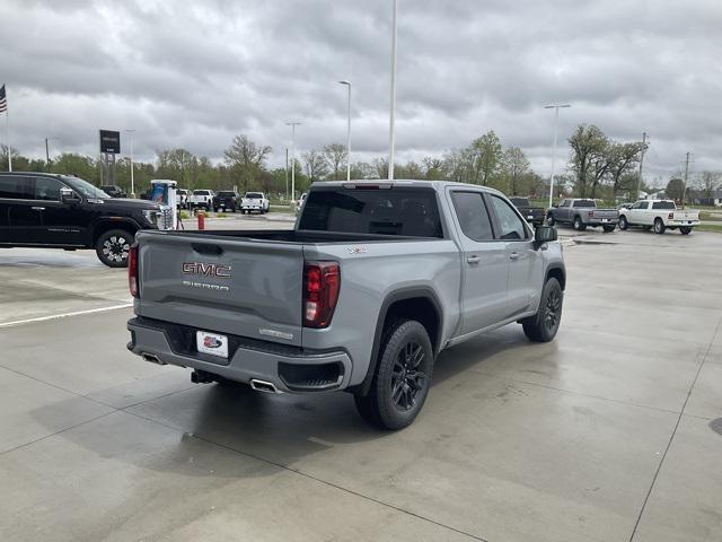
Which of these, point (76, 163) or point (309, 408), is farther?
point (76, 163)

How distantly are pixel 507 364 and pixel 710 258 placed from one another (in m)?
15.9

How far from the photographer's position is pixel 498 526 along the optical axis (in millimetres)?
3043

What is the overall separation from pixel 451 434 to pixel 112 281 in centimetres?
840

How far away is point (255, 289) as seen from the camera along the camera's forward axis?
11.8 feet

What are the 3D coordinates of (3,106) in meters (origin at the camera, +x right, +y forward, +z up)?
(-19.19, 31.38, 8.82)

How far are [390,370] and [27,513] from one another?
7.39ft

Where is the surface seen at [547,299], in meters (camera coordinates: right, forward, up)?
(2.17, 6.79, -0.33)

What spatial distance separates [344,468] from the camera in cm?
368

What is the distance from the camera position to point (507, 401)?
493 cm

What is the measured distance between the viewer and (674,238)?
28.0 metres

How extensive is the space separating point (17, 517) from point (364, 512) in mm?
1825

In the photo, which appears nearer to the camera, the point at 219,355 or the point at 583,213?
the point at 219,355

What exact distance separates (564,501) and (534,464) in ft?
1.52

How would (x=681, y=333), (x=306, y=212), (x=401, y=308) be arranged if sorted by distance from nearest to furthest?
(x=401, y=308), (x=306, y=212), (x=681, y=333)

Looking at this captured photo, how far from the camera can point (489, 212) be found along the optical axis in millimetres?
5613

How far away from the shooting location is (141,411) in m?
4.55

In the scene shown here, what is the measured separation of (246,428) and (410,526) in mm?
1669

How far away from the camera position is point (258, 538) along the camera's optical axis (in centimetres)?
290

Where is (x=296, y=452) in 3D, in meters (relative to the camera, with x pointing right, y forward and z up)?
(-0.43, 3.91, -1.21)

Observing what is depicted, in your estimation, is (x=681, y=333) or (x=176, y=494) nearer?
(x=176, y=494)

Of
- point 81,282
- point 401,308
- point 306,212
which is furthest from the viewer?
point 81,282

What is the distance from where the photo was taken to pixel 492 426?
172 inches
